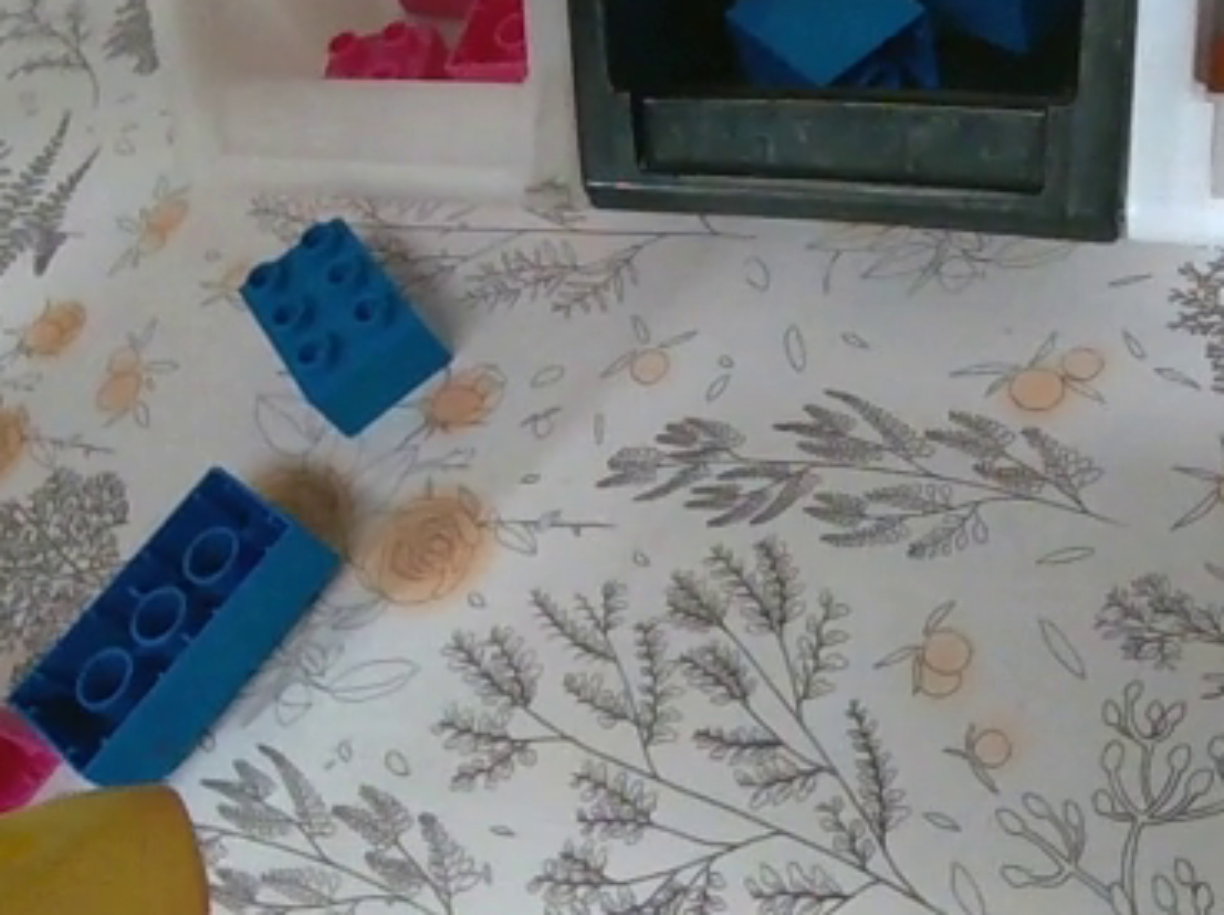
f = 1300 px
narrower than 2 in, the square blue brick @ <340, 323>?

Yes.

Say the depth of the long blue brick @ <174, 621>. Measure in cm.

27.8 cm.

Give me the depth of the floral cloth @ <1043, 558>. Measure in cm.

25.4 cm.

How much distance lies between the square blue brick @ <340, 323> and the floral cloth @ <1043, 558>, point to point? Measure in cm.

17.3 cm.

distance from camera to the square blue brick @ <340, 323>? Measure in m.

0.310 m.

